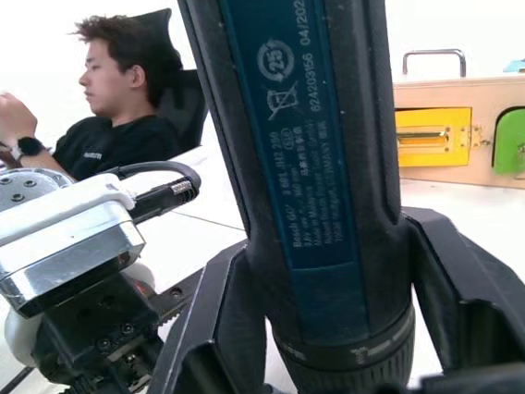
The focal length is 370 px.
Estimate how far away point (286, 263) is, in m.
0.073
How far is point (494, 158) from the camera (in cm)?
37.5
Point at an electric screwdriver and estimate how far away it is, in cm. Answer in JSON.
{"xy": [294, 69], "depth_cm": 6.0}
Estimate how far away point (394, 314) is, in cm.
8.0
